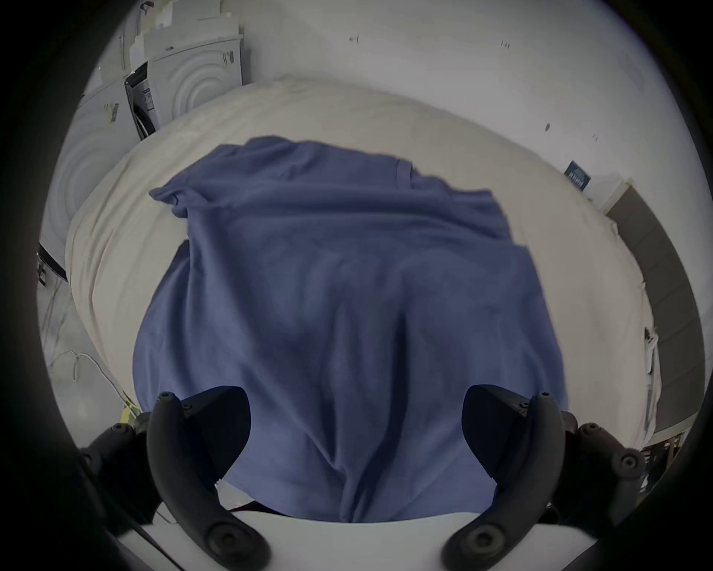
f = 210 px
<question>Would you say the spot at pixel (285, 363) sits under 8 in away from the camera? True or false?</question>
<answer>True.</answer>
<question>depth check: the spot at pixel (425, 333) beyond the spot at pixel (222, 151)? True or false?</question>
<answer>False.</answer>
<question>Estimate the distance between the camera and the spot at pixel (272, 265). Report lengths in inches.</question>
<answer>6.6 in.</answer>
<question>So which is further, the spot at pixel (243, 279) or the spot at pixel (198, 344)?</question>
<answer>The spot at pixel (243, 279).</answer>
<question>What's the camera's distance to the spot at pixel (271, 161) (inches)?</question>
<answer>9.5 in.</answer>
<question>The spot at pixel (271, 161) and the spot at pixel (272, 265): distance (inches)?</question>
<answer>7.0 in.</answer>
<question>Measure the straight-line distance from the spot at pixel (285, 363) to the spot at pixel (243, 279). Report lengths in inches.</question>
<answer>3.1 in.</answer>
<question>What's the straight distance from the spot at pixel (222, 151) over to the spot at pixel (425, 333) (inches)?</question>
<answer>15.5 in.</answer>
